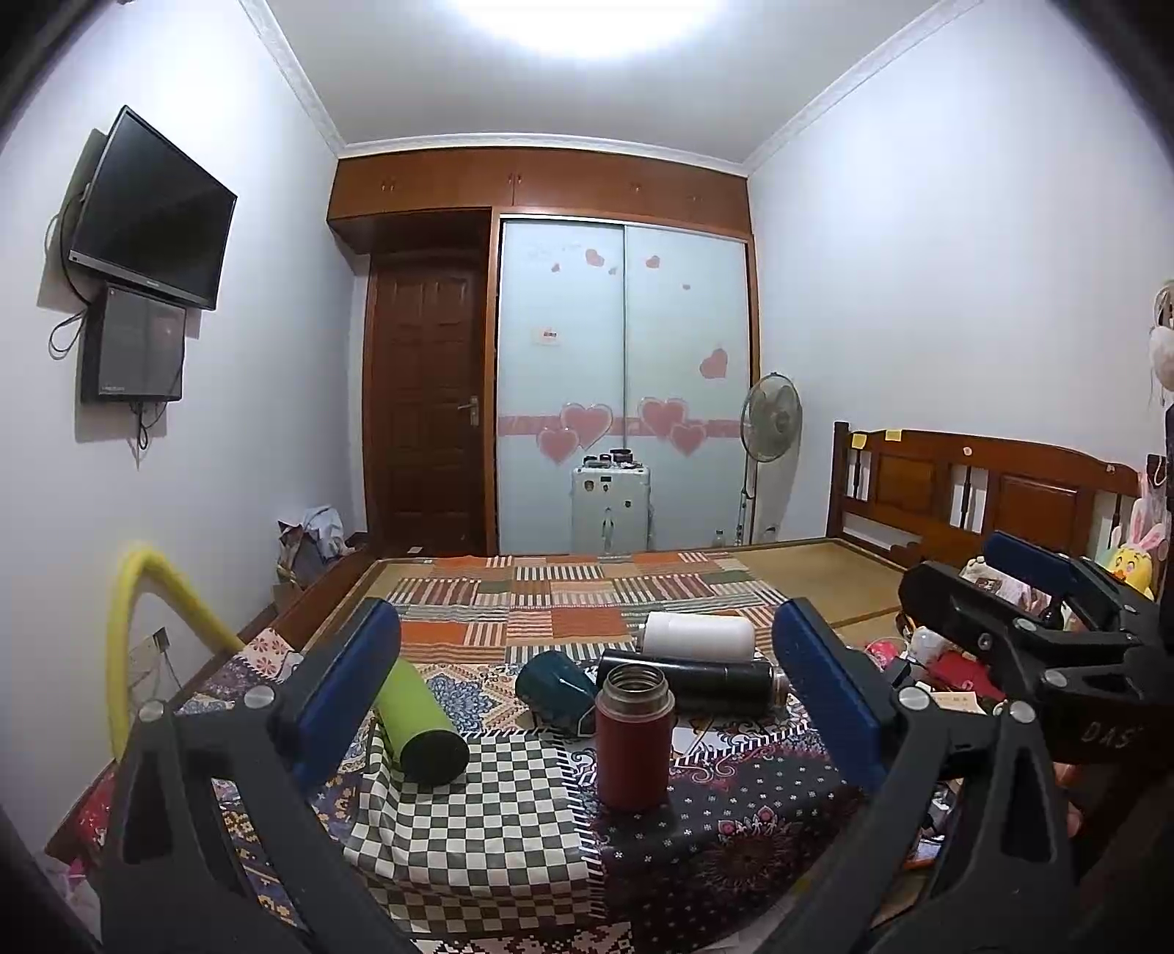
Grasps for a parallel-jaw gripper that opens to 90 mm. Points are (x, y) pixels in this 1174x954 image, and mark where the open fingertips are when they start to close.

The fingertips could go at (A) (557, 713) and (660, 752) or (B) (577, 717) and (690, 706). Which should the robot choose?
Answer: B

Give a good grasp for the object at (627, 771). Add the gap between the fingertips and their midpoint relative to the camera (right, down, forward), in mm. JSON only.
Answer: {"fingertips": [[581, 710], [688, 713]], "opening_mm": 81, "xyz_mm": [35, 182, 305]}

